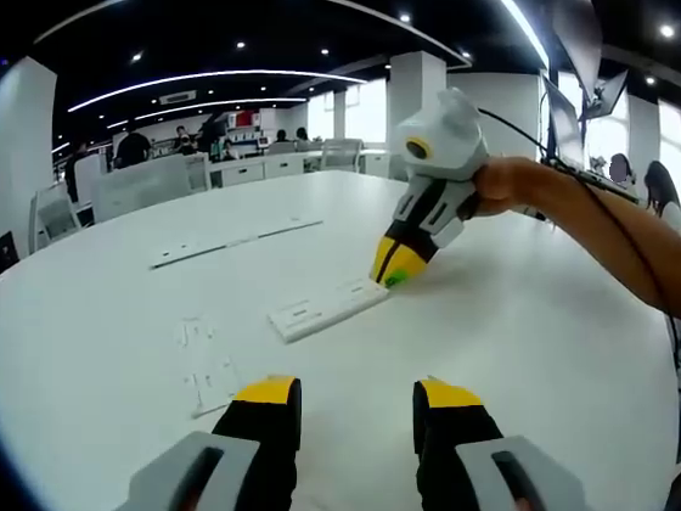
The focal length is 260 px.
- how far pixel [176, 372] from pixel [204, 299]
(Unit: mm) Use a full sentence.
- The actual distance between pixel [176, 372] and pixel [204, 299] is close to 96 mm.
- please estimate depth for pixel [174, 316]
(Unit: mm) Use a full sentence.
- Measured from the camera, pixel [174, 316] is 204 mm away.
- Estimate the camera's range to pixel [228, 252]. (Unit: mm) Use a full sentence.
- The depth of pixel [228, 252] is 334 mm.
- Say whether pixel [394, 102] is located less than 2000 mm from the camera that shot this.
- No.
